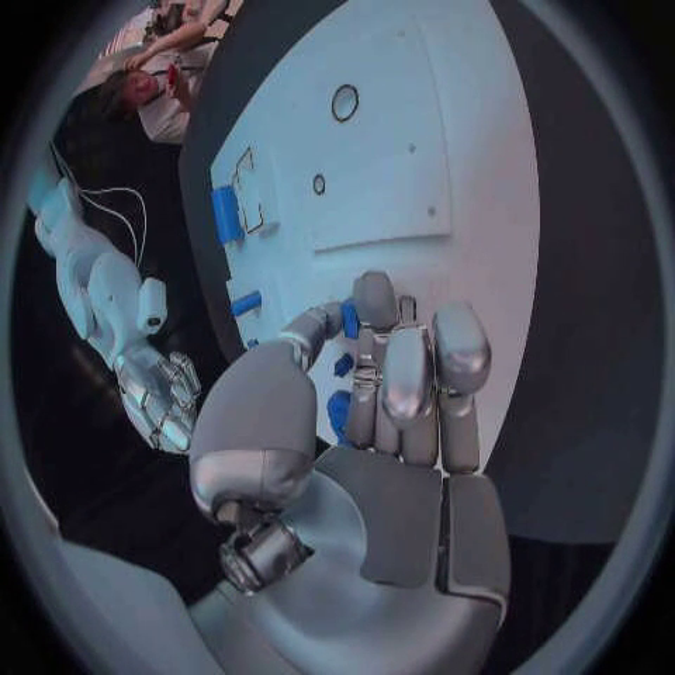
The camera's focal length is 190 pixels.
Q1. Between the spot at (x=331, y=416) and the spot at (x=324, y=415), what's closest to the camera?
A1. The spot at (x=331, y=416)

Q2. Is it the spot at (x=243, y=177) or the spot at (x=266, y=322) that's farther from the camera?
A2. The spot at (x=266, y=322)

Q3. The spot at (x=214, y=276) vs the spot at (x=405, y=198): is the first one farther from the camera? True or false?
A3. True

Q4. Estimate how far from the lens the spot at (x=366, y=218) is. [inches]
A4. Around 4.7 inches

